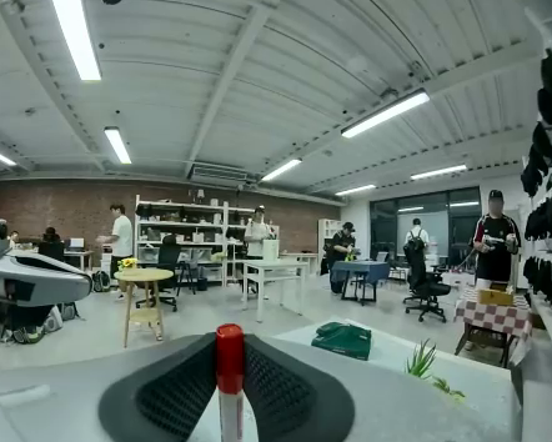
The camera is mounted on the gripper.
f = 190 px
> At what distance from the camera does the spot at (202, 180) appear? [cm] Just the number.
431
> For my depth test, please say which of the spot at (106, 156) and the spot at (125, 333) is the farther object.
spot at (106, 156)
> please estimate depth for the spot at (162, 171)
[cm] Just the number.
389
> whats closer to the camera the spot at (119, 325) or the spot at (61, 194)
spot at (119, 325)
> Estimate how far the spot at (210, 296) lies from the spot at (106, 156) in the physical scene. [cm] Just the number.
357
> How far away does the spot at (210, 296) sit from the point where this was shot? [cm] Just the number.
312
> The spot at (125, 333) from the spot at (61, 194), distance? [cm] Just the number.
412
